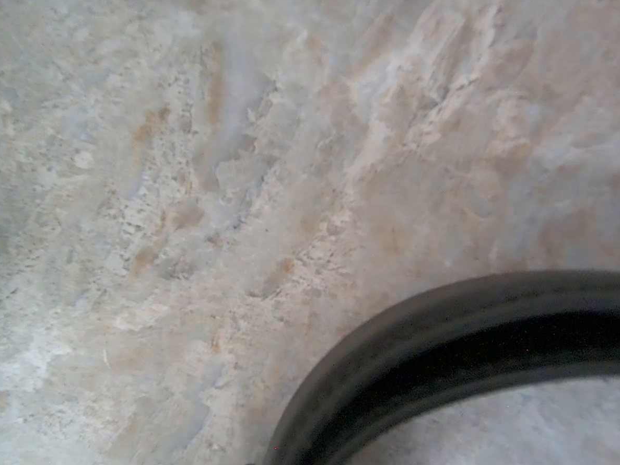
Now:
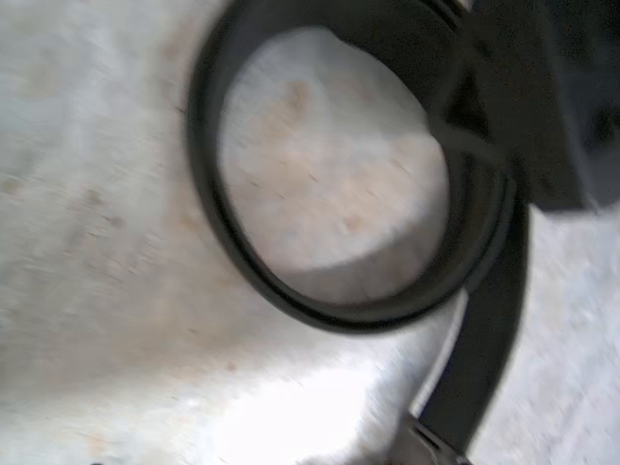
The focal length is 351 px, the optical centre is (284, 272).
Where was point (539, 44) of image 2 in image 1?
moved
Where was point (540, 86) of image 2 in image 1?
moved
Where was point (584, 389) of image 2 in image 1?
out of view
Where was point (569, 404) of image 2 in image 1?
out of view
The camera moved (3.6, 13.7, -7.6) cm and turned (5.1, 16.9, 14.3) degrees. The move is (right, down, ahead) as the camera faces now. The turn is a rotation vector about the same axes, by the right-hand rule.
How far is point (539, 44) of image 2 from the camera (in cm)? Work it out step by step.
Same point in image 1: it moved, so can't triangulate
Estimated depth ≈ 7.2 cm
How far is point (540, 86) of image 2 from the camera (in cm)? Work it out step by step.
Same point in image 1: it moved, so can't triangulate
Estimated depth ≈ 7.4 cm
